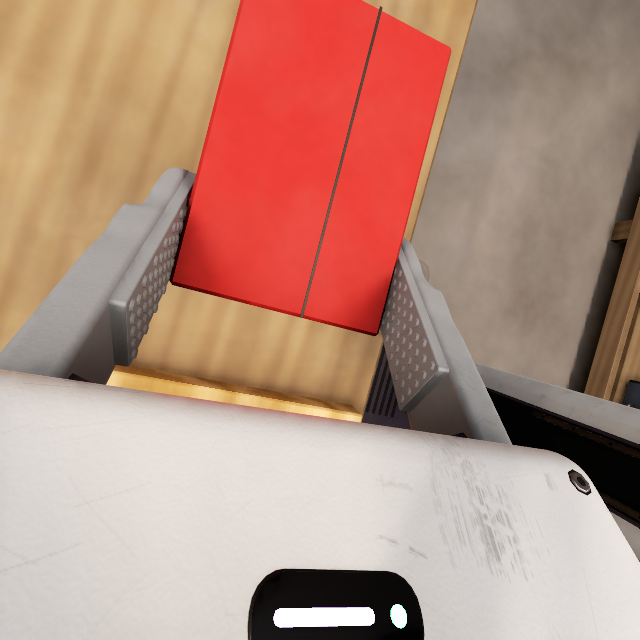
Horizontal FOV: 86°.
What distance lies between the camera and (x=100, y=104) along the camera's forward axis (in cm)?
26.8

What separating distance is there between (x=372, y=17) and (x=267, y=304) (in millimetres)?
104

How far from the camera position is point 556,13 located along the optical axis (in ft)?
4.586

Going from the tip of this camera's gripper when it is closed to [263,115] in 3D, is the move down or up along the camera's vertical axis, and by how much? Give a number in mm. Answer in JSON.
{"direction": "up", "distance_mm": 26}

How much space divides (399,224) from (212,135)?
0.226 feet

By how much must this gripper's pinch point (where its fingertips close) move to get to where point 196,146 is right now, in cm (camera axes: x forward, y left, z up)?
(14.7, 9.4, 10.7)

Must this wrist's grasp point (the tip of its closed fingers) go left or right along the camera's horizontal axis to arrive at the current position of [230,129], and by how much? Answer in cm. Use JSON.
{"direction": "left", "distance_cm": 1.7}

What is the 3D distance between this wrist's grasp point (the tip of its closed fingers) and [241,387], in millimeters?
199

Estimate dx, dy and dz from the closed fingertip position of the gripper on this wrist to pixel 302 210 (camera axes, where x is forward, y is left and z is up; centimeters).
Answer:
(-2.6, -0.5, -0.3)

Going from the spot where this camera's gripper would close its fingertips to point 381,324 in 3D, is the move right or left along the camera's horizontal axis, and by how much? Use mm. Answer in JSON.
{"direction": "right", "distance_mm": 34}

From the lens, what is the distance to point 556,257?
1.492 m

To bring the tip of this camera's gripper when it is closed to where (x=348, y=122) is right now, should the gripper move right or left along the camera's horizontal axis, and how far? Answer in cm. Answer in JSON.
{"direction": "right", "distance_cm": 2.1}

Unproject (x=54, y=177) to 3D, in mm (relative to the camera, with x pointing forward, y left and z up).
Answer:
(265, 207, 111)

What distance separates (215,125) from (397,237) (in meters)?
0.070

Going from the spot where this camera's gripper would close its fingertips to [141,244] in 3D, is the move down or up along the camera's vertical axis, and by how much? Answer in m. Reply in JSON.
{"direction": "down", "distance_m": 0.021}

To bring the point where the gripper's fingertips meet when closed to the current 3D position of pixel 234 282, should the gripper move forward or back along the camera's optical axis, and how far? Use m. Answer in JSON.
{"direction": "back", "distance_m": 0.030}

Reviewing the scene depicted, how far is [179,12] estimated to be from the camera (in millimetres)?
277

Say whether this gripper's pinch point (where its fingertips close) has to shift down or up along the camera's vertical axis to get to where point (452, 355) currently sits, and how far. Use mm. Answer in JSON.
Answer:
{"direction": "down", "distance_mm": 49}

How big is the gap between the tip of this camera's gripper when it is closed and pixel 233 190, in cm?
3.6

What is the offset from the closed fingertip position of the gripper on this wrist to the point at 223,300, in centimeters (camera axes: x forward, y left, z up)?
(16.2, 7.5, -2.2)
